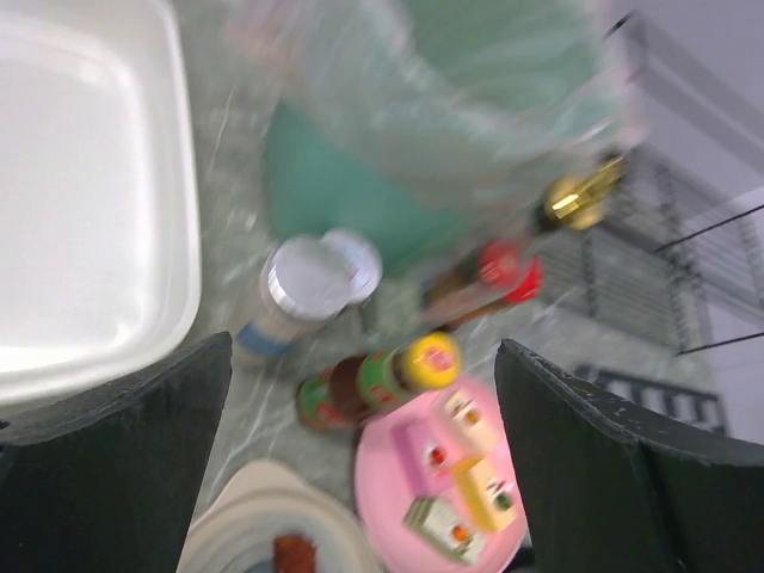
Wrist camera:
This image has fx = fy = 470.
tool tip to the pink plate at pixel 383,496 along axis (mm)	42
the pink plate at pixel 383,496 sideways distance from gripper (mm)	right by 8
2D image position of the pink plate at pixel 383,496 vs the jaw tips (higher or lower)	lower
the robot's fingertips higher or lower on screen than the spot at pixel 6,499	higher
